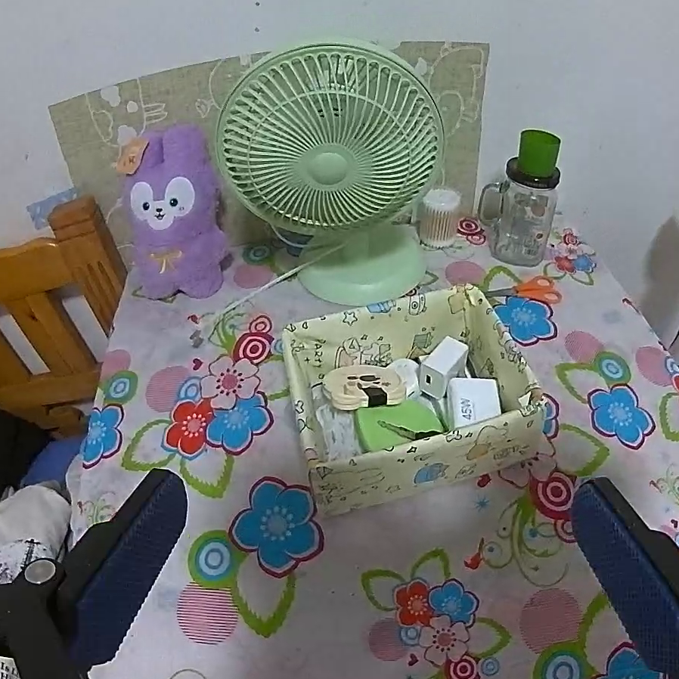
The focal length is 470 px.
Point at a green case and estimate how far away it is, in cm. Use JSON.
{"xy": [402, 417], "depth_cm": 41.3}
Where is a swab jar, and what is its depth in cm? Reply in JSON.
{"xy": [439, 217], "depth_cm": 61.7}
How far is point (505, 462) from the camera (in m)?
0.40
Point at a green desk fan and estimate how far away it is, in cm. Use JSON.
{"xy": [330, 168], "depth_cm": 39.1}
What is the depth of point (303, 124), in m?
0.36
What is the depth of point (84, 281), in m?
0.59
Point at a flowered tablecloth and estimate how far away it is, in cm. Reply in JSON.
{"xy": [296, 606], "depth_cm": 33.4}
